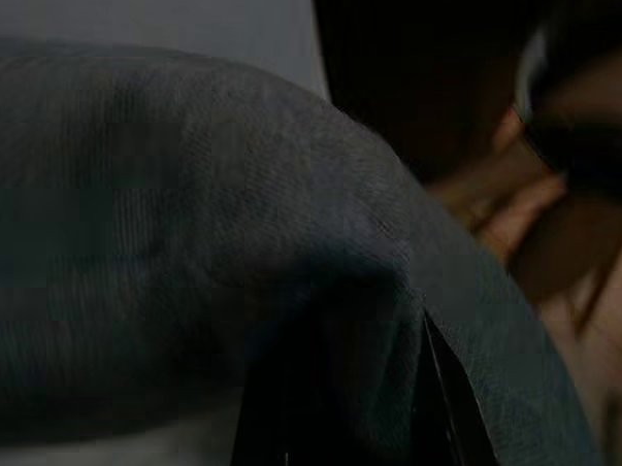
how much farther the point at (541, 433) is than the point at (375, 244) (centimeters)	2.7
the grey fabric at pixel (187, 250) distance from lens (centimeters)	7.2
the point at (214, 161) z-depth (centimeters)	7.4
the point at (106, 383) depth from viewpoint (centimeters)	8.1
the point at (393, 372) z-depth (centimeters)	7.0
